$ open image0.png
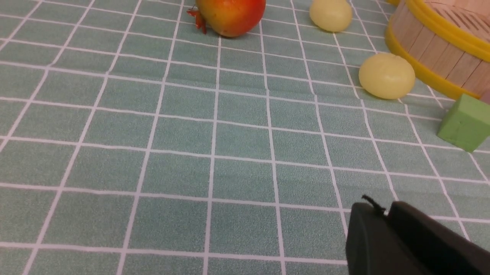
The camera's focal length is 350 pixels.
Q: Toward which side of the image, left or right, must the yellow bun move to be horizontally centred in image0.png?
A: Left.
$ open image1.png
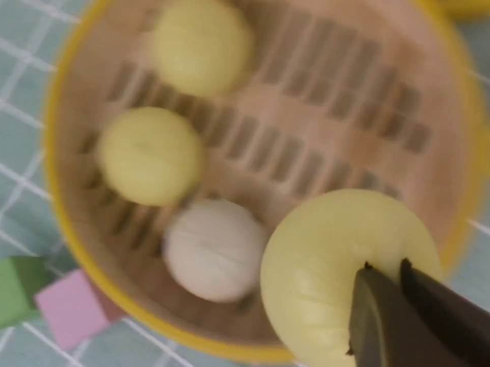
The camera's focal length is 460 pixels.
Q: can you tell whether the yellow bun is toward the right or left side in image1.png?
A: Left.
